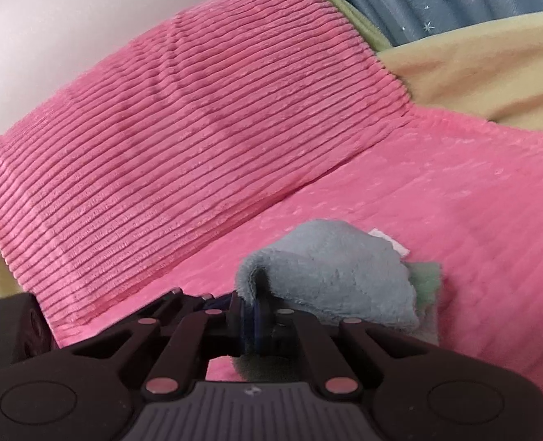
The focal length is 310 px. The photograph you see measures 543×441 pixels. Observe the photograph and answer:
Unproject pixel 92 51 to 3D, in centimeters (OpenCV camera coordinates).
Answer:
(-43.8, -42.7, 57.9)

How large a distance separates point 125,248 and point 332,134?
40.7cm

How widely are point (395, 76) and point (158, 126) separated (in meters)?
0.464

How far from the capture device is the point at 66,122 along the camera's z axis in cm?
43.2

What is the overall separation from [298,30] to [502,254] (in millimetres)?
513

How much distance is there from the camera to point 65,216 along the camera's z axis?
441mm

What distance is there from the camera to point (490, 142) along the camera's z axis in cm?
33.9

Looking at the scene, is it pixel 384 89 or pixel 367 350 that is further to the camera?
pixel 384 89

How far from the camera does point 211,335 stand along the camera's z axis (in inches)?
3.41

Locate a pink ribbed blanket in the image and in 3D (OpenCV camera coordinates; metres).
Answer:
(177,134), at (-0.153, -0.142, 0.471)

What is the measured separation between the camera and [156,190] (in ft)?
1.552

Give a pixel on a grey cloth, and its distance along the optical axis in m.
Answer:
[333,277], 0.123 m

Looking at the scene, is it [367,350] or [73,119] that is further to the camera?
[73,119]

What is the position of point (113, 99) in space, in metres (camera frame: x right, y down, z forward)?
(-0.269, -0.211, 0.447)

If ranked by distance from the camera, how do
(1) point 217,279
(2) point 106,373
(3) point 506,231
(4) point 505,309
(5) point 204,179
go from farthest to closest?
(5) point 204,179, (1) point 217,279, (3) point 506,231, (4) point 505,309, (2) point 106,373

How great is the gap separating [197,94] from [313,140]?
0.213m

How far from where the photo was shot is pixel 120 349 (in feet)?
0.213

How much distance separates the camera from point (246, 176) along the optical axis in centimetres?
49.6

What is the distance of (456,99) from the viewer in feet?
1.472
